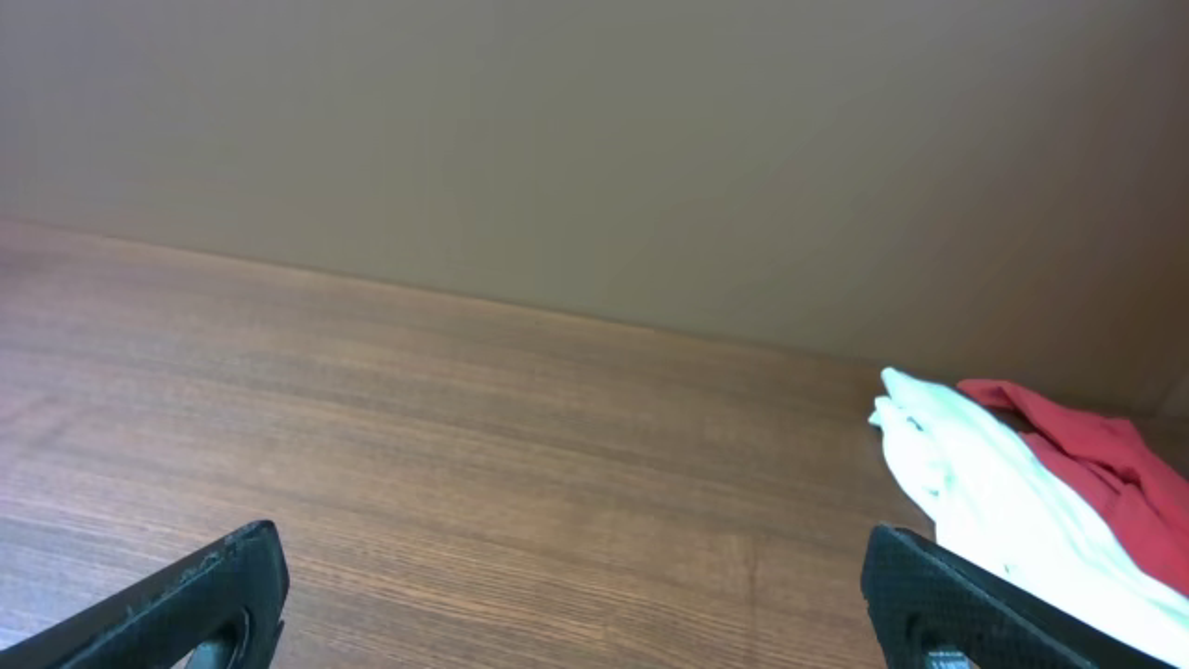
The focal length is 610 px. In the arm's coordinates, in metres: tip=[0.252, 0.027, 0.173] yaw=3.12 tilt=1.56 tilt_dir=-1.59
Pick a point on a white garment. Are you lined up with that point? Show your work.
White garment: pixel (1022, 526)
Spot straight below the gripper: below the picture
Error right in the picture ≈ 0.288 m
Error up in the picture ≈ 0.215 m
Picture right, in the arm's axes = (cos(yaw), sin(yaw)) = (cos(3.12), sin(3.12)) = (-1.000, 0.022)
Picture up, in the arm's axes = (-sin(yaw), cos(yaw)) = (-0.022, -1.000)
Move = error right · picture right + error up · picture up = 0.288 · (-1.000, 0.022) + 0.215 · (-0.022, -1.000) = (-0.293, -0.209) m
New position = tip + move = (0.252, 0.027) + (-0.293, -0.209) = (-0.041, -0.182) m
Length of the move = √((-0.293)² + (-0.209)²) = 0.360 m
Lined up (within 0.02 m)? 0.360 ≥ 0.02, so no
